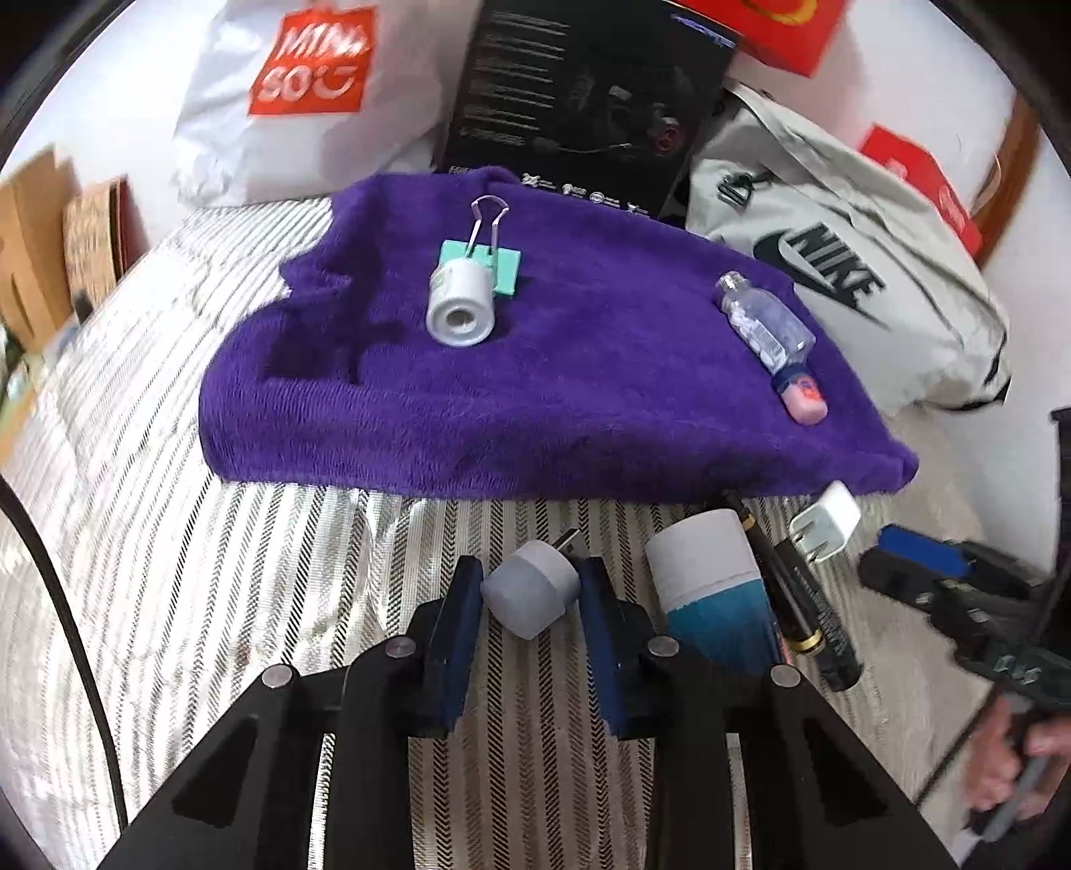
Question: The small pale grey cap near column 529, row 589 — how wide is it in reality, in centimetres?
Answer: 2.7 centimetres.

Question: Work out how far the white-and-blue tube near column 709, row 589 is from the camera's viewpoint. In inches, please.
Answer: 4.3 inches.

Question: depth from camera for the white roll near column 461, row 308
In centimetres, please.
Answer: 16.0 centimetres.

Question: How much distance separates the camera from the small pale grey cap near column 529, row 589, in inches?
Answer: 4.2 inches.

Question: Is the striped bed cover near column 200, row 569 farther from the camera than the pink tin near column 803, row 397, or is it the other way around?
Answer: The pink tin.

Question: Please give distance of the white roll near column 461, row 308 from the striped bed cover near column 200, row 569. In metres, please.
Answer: 0.142 metres.

